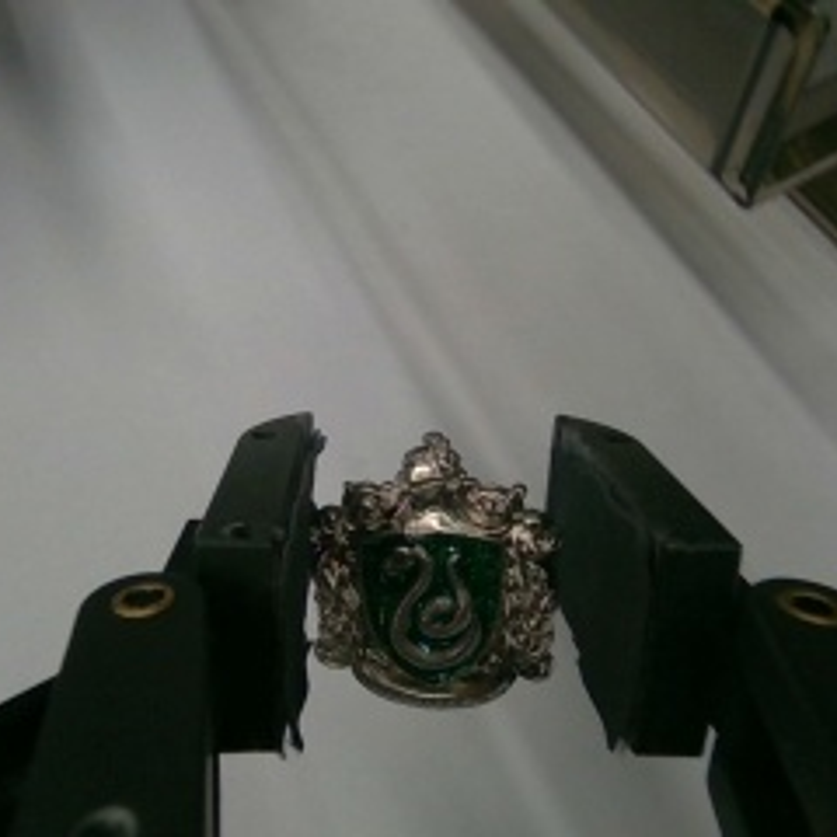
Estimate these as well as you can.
How wide is the silver crest badge where the fingers would close on it? Answer in centimeters.
Answer:
2.6 centimeters
the depth at the silver crest badge? Answer in centimeters.
Answer:
8.4 centimeters
